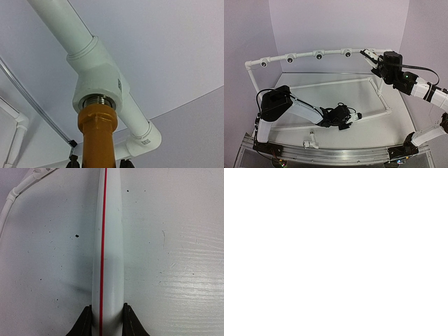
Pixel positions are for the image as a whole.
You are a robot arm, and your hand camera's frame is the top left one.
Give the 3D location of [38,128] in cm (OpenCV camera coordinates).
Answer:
(-25.6, 15.5, 56.1)

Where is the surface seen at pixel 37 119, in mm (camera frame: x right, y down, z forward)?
(-263, 129, 576)

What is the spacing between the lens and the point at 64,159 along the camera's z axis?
24.00 inches

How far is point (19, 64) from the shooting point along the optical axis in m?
0.543

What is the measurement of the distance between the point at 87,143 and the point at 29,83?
0.565 meters

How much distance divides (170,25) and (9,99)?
541mm

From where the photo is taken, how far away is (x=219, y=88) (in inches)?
21.95

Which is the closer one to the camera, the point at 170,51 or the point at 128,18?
the point at 128,18

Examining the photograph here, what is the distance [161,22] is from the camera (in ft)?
1.525

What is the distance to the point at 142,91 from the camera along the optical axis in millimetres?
581

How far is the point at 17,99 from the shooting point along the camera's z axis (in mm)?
521

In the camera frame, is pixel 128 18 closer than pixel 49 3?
No

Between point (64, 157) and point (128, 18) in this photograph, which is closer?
point (128, 18)

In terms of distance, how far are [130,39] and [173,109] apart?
11.94 inches

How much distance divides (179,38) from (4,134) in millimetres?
581

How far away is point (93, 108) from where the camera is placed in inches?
4.19

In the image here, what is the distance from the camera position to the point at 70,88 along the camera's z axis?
587 millimetres
